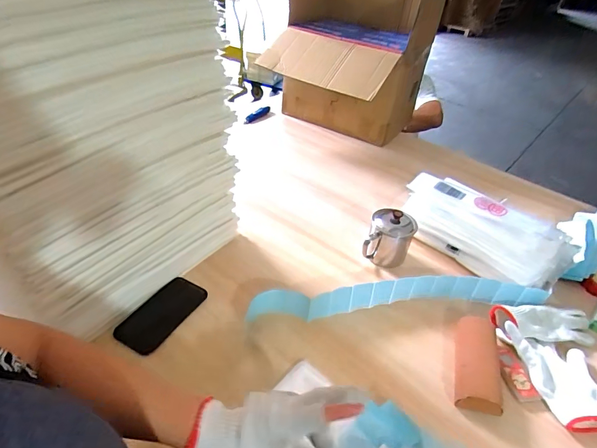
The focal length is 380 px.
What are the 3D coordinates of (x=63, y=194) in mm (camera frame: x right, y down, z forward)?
(-270, -34, 438)

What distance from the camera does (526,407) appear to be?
0.575 meters

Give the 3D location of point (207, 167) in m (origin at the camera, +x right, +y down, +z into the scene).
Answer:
(-0.155, -0.096, 0.651)

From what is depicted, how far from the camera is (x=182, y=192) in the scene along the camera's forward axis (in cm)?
61.5

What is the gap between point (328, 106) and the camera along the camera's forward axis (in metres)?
1.241

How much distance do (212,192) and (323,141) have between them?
608 millimetres

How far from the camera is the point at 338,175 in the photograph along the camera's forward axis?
41.23 inches

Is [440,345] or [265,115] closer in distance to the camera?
[440,345]

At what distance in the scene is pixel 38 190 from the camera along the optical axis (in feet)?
1.346

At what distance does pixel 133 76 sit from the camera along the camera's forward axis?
1.462 feet

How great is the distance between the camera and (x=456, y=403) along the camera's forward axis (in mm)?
557

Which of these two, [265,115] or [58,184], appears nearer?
[58,184]

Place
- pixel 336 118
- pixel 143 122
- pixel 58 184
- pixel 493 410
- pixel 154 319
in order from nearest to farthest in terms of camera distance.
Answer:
pixel 58 184 → pixel 143 122 → pixel 493 410 → pixel 154 319 → pixel 336 118

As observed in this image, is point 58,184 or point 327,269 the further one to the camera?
point 327,269

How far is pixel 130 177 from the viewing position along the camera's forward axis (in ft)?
1.683

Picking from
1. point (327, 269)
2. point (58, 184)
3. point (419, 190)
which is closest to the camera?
point (58, 184)

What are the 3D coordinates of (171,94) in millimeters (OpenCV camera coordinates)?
(-169, -173, 506)

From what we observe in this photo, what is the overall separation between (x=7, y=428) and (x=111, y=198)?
1.145 ft

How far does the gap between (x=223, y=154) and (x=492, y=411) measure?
0.585m

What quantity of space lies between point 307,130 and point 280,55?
261 mm

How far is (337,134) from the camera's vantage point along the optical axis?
125.1 centimetres

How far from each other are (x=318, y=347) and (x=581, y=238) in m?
0.638

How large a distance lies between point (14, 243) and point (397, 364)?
1.812ft
